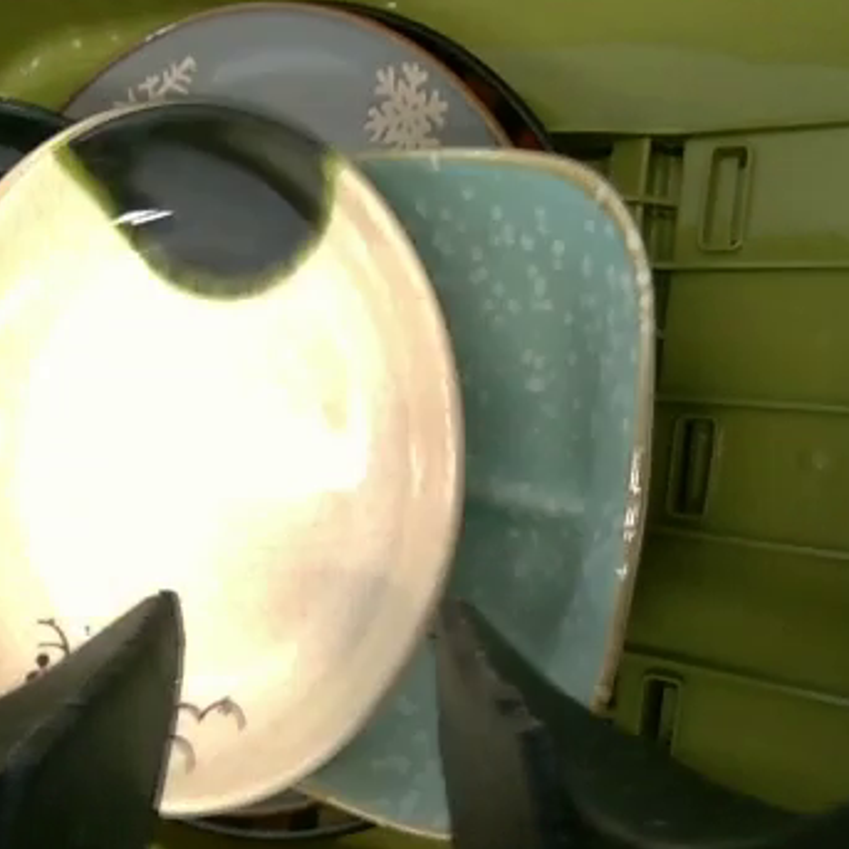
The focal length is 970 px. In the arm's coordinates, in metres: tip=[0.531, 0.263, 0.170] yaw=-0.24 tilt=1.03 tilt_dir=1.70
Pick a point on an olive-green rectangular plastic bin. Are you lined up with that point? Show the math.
Olive-green rectangular plastic bin: at (793, 55)
Going straight down, the gripper lands at: (415, 609)
Gap right in the image ≈ 0.059 m
Gap up in the image ≈ 0.122 m
Image right, in the arm's axes = (cos(yaw), sin(yaw)) = (cos(-0.24), sin(-0.24)) = (0.971, -0.238)
Image up, in the arm's axes = (-sin(yaw), cos(yaw)) = (0.238, 0.971)
Move = gap right × image right + gap up × image up = 0.059 × (0.971, -0.238) + 0.122 × (0.238, 0.971) = (0.086, 0.104) m
New position = tip + move = (0.531, 0.263) + (0.086, 0.104) = (0.617, 0.367) m
Distance to move = √(0.086² + 0.104²) = 0.135 m
Lined up (within 0.02 m)? 0.135 ≥ 0.02, so no
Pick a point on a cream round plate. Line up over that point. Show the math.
Cream round plate: at (172, 424)
Going straight down, the gripper lands at: (415, 609)
Gap right in the image ≈ -0.065 m
Gap up in the image ≈ 0.039 m
Image right, in the arm's axes = (cos(yaw), sin(yaw)) = (cos(-0.24), sin(-0.24)) = (0.971, -0.238)
Image up, in the arm's axes = (-sin(yaw), cos(yaw)) = (0.238, 0.971)
Move = gap right × image right + gap up × image up = -0.065 × (0.971, -0.238) + 0.039 × (0.238, 0.971) = (-0.054, 0.053) m
New position = tip + move = (0.531, 0.263) + (-0.054, 0.053) = (0.477, 0.316) m
Distance to move = √((-0.054)² + 0.053²) = 0.076 m
Already lined up (within 0.02 m)? 0.076 ≥ 0.02, so no
